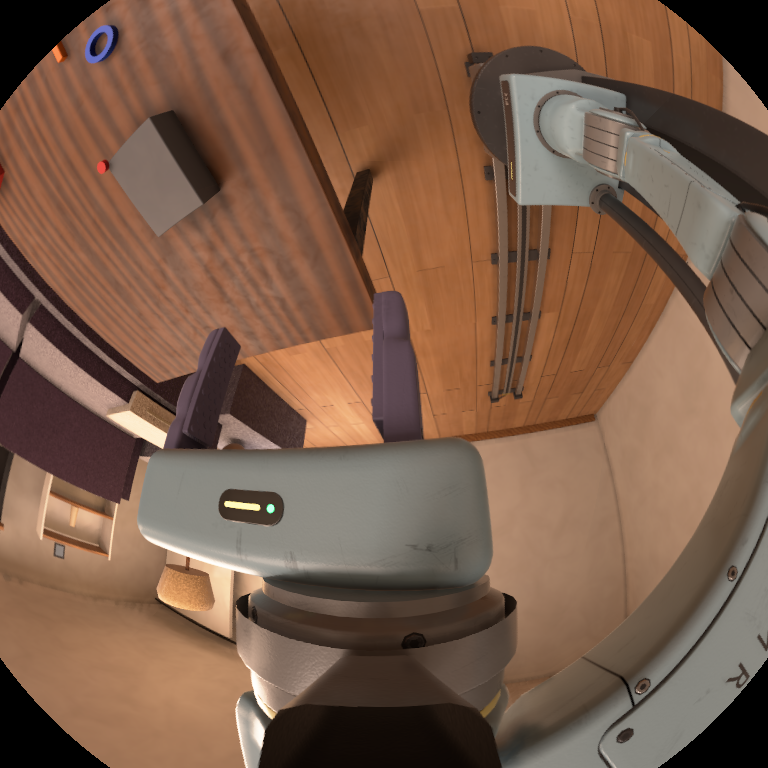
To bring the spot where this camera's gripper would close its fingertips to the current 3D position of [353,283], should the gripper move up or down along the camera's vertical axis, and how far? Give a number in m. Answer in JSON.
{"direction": "up", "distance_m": 0.110}

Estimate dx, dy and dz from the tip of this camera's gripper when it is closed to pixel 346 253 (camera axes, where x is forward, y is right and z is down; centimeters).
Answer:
(22.5, -4.5, -13.7)

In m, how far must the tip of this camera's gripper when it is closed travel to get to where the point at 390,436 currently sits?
0.061

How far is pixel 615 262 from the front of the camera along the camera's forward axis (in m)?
1.040

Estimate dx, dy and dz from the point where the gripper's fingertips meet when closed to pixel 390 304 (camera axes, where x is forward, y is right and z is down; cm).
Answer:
(-1.3, 0.6, 0.2)

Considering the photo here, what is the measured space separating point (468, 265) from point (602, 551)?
281.6 centimetres

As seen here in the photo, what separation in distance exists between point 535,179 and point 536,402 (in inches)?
86.44

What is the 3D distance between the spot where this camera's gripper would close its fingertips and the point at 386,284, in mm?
1274

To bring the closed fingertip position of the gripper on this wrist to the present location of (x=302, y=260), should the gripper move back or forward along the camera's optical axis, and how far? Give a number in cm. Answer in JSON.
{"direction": "forward", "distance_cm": 23.2}

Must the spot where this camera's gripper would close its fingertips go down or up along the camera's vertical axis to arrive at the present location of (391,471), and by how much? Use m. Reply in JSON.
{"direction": "down", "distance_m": 0.049}

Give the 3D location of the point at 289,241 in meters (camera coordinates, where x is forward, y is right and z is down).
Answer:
(0.320, -0.121, -0.183)

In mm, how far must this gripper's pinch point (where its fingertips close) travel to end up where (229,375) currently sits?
75

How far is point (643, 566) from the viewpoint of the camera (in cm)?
134.5

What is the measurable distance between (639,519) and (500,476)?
1.499m

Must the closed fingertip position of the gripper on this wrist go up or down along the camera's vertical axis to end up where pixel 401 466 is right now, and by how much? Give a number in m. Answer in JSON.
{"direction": "down", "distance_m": 0.048}

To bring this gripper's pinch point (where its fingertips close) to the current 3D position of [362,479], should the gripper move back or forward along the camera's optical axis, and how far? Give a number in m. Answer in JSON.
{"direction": "back", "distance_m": 0.059}

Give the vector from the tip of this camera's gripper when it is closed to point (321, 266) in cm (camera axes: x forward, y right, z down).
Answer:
(24.2, -8.1, -12.7)

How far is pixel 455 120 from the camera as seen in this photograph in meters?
0.648

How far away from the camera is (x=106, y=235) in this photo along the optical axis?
0.247 meters

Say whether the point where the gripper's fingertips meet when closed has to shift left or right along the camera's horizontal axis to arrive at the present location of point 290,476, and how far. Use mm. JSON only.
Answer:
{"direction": "left", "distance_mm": 18}
